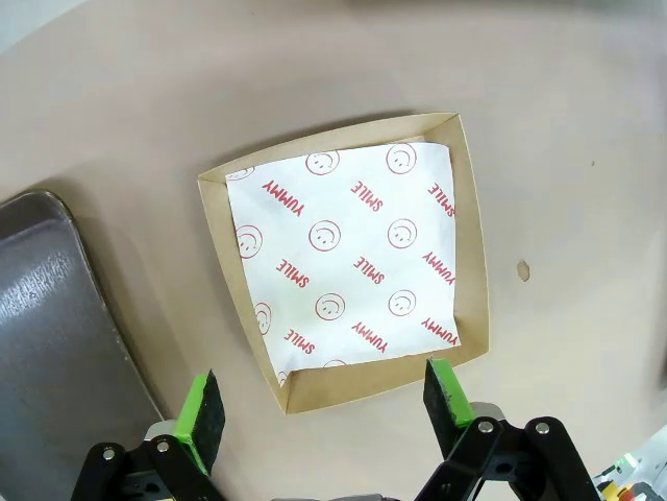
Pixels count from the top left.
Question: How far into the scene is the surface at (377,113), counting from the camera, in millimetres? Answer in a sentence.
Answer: Measured from the camera, the surface at (377,113) is 195 mm away.

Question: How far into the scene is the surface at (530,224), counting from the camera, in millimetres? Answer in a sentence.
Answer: Measured from the camera, the surface at (530,224) is 225 mm away.

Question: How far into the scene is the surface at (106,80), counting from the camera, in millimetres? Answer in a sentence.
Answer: Measured from the camera, the surface at (106,80) is 170 mm away.

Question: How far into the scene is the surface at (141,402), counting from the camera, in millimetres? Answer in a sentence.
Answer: Measured from the camera, the surface at (141,402) is 224 mm away.

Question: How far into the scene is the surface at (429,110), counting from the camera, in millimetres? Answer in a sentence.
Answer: Measured from the camera, the surface at (429,110) is 198 mm away.

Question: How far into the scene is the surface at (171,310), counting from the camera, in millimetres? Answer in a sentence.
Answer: Measured from the camera, the surface at (171,310) is 213 mm away.

